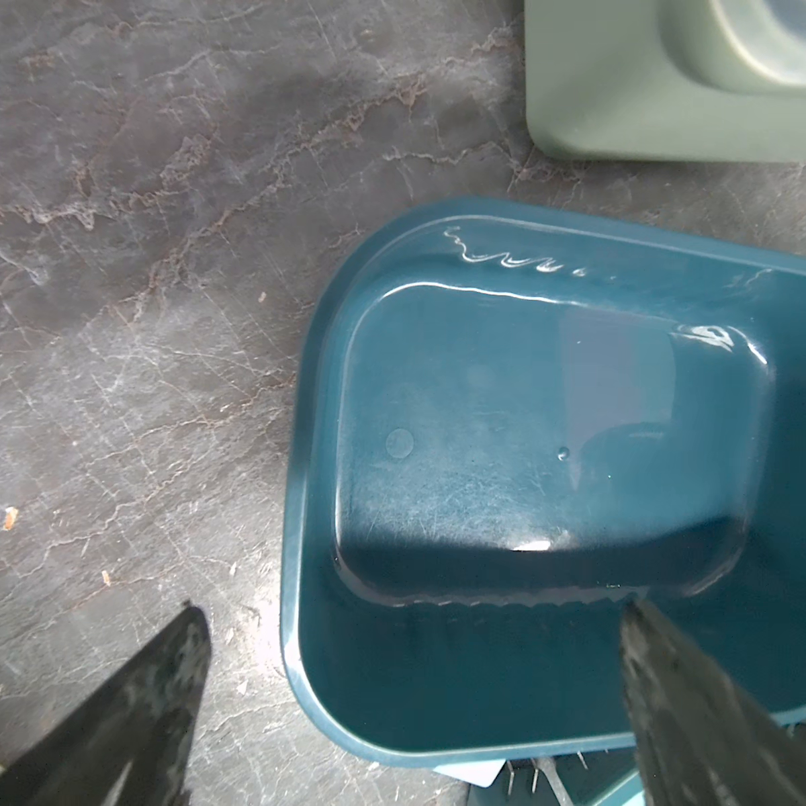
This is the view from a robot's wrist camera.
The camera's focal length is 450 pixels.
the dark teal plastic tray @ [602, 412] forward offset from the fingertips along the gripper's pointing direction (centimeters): 12
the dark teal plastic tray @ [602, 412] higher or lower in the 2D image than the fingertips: higher
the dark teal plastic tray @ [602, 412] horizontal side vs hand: right
